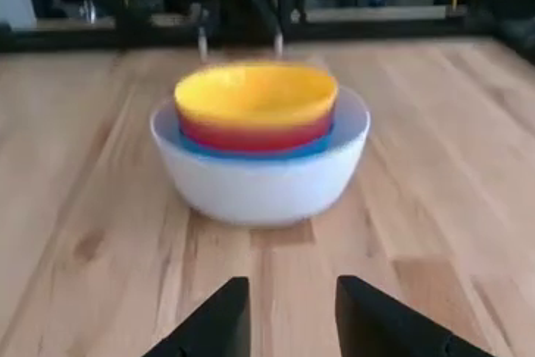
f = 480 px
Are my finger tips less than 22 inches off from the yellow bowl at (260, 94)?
yes
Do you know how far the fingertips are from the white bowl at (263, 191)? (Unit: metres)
approximately 0.197 metres
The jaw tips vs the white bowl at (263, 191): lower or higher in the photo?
lower
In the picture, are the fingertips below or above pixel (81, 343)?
above
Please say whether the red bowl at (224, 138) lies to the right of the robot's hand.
no
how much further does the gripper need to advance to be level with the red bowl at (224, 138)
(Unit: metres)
approximately 0.212 metres
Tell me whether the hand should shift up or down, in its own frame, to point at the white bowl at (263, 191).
down
